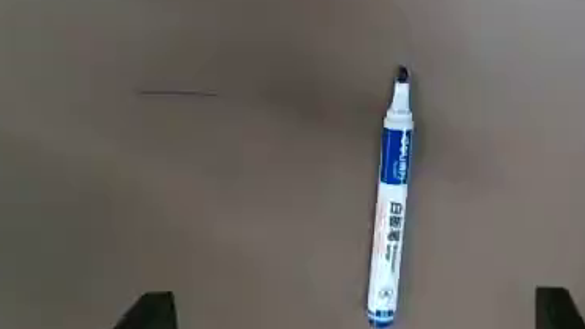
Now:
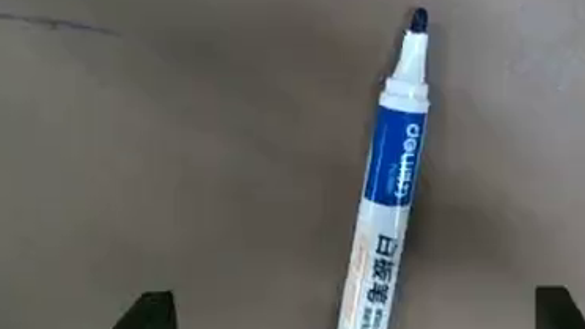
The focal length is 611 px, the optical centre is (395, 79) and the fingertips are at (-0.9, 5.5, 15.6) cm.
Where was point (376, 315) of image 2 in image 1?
[394, 248]
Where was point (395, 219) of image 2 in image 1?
[400, 192]
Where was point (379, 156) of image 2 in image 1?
[387, 156]
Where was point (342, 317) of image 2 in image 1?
[374, 251]
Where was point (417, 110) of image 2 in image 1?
[406, 128]
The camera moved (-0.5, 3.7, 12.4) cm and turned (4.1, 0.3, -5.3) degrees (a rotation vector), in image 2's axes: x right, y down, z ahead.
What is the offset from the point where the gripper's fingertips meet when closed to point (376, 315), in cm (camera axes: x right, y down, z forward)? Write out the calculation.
Same point in image 1: (394, 248)
Lens distortion: small, but the shift is too small to rely on once the turn is undone
Estimated depth ~ 18.4 cm
Right of the camera = (x - centre x) * depth / focal length = (376 - 395) * 18.4 / 611 = -0.6 cm
Down from the camera = (y - centre y) * depth / focal length = (315 - 79) * 18.4 / 611 = 7.1 cm
Offset = (right, down, depth) - fingertips = (-0.6, 7.1, 18.4) - (-0.9, 5.5, 15.6) = (0.3, 1.6, 2.8) cm
Would closing now pinch that exact spot? no
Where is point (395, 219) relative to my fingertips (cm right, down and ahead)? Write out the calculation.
Same point in image 1: (400, 192)
Lens distortion: small, but the shift is too small to rely on once the turn is undone
Estimated depth ~ 18.1 cm
Right of the camera = (x - centre x) * depth / focal length = (395 - 395) * 18.1 / 611 = 0.0 cm
Down from the camera = (y - centre y) * depth / focal length = (219 - 79) * 18.1 / 611 = 4.1 cm
Offset = (right, down, depth) - fingertips = (0.0, 4.1, 18.1) - (-0.9, 5.5, 15.6) = (0.9, -1.4, 2.5) cm
Would closing now pinch that exact spot? no
